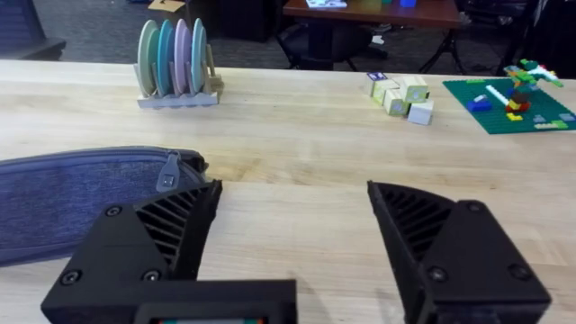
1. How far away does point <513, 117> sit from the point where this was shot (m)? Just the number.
0.507
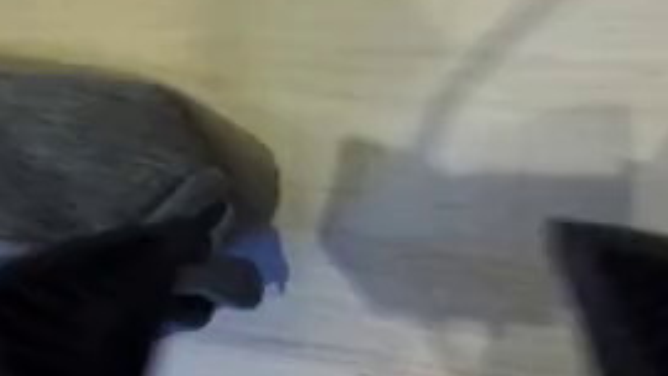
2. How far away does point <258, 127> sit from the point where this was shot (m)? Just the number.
0.307
